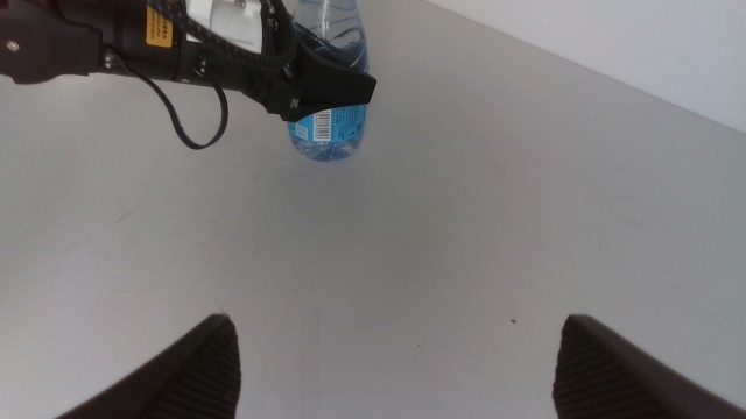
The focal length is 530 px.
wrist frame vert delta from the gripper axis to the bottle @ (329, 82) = up 2.9 cm
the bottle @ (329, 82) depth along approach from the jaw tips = 28.7 cm
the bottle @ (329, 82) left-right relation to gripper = left
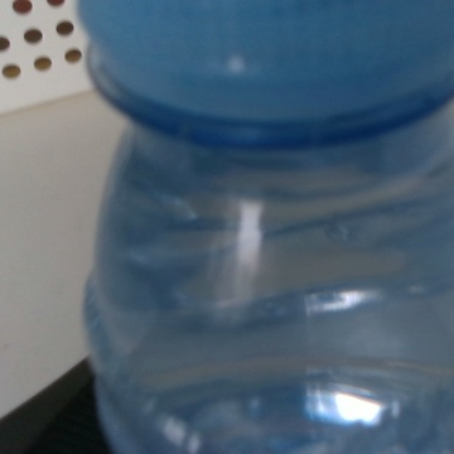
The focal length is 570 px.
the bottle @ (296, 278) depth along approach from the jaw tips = 10.1 cm
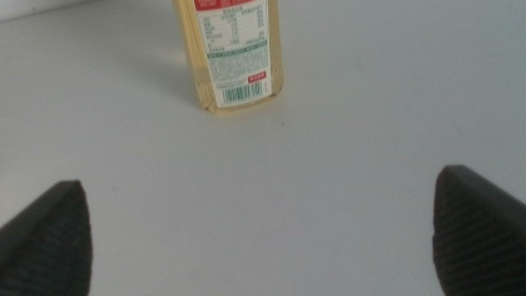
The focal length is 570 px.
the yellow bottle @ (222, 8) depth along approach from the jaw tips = 19.2 cm
